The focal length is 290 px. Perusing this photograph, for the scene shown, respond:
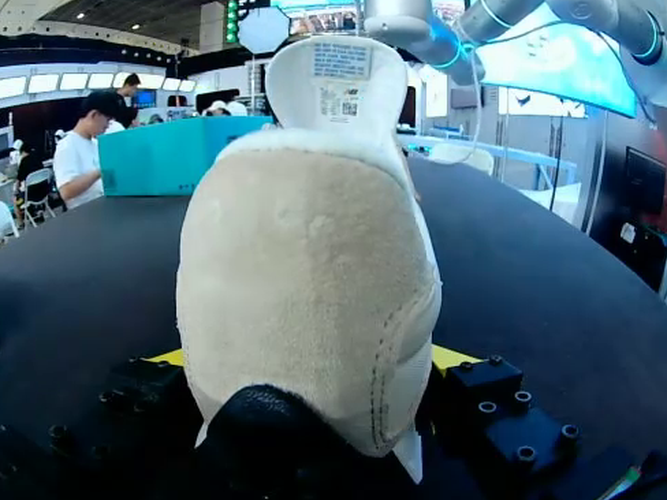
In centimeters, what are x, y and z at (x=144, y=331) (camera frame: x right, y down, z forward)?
(-12.6, 5.7, 15.9)

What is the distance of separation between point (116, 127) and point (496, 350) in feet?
6.35

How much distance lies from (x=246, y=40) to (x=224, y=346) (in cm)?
557.4

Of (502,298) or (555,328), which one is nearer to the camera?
(555,328)

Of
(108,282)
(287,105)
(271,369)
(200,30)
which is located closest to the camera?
(271,369)

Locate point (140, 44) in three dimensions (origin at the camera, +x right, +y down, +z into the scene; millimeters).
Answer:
(-5004, -5349, 4821)

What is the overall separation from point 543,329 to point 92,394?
0.970ft

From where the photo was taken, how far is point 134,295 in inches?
7.59

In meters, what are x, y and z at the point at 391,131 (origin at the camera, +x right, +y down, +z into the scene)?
(0.027, -0.054, 0.124)

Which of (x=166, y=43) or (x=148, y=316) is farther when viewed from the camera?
(x=166, y=43)

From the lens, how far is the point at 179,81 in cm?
578.8

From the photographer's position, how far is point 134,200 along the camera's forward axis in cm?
45.2

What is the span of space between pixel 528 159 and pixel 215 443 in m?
2.48

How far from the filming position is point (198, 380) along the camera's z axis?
0.06 metres

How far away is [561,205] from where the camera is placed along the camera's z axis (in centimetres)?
147.4

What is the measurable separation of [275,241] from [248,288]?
1.2cm

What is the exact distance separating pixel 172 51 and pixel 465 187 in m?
8.85

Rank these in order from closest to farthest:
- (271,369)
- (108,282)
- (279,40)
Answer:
(271,369) < (108,282) < (279,40)

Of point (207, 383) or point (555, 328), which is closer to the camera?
point (207, 383)

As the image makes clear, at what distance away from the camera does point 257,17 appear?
3730 millimetres

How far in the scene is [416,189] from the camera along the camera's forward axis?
54.0 cm

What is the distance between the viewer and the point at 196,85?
5.88 m

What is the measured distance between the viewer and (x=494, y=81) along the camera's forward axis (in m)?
1.25
